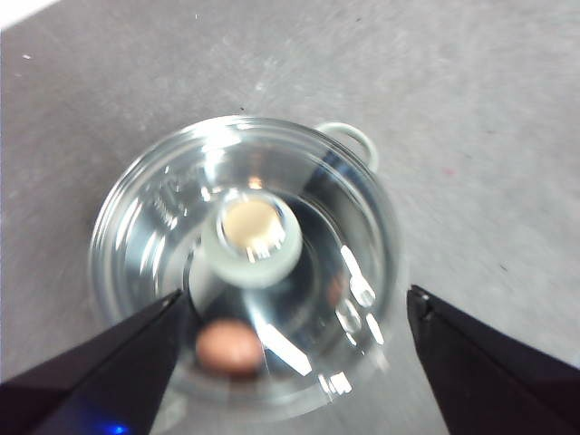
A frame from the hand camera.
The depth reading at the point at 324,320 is 390 mm.
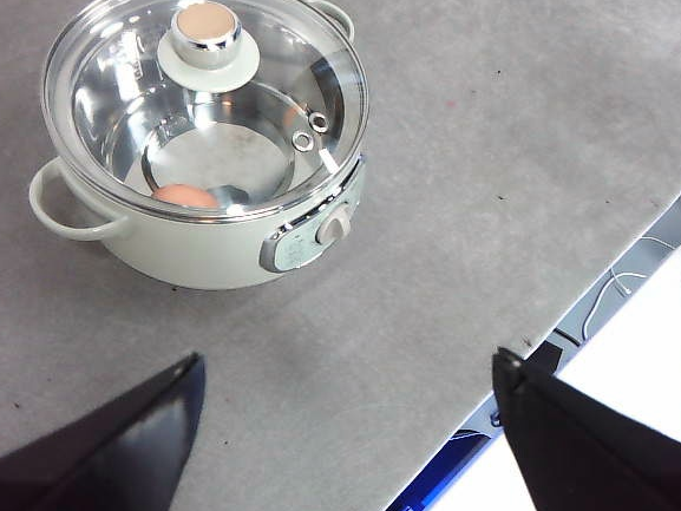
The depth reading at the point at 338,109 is 451 mm.
